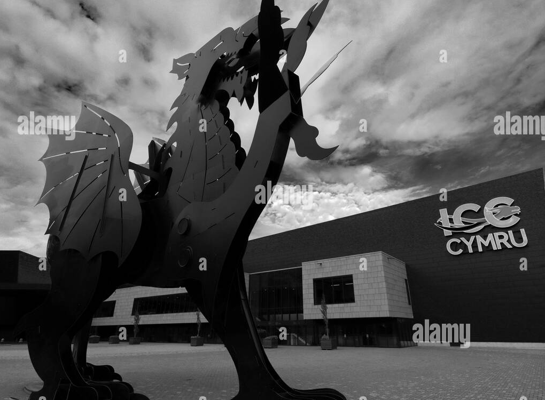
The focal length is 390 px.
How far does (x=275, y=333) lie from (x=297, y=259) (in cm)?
742

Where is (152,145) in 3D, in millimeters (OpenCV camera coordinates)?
(-2174, -984, 7260)

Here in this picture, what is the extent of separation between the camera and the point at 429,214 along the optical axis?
1180 inches

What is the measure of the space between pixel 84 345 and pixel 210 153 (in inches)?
211

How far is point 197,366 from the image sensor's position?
1395 centimetres

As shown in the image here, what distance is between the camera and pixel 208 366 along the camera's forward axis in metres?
13.7

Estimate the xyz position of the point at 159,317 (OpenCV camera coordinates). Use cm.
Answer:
(-1059, 1102, 3680)

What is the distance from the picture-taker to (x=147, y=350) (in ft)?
79.0

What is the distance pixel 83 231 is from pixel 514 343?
2702cm

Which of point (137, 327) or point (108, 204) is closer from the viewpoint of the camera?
point (108, 204)

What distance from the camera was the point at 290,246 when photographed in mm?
37752

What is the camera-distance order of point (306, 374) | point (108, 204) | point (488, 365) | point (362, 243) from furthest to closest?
point (362, 243) > point (488, 365) > point (306, 374) > point (108, 204)

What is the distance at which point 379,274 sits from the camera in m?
26.1

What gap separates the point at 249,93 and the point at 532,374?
11493 mm

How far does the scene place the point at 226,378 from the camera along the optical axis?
10.5 meters

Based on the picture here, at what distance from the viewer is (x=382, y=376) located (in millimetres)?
10635

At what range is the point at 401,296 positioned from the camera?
27.6m

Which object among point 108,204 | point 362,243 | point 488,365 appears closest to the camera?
point 108,204

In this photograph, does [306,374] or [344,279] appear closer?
[306,374]

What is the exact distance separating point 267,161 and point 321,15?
69.6 inches

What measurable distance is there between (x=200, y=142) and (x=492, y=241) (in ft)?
86.5

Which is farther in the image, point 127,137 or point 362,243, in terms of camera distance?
point 362,243

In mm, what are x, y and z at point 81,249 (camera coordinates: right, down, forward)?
(-2927, 771, 6107)
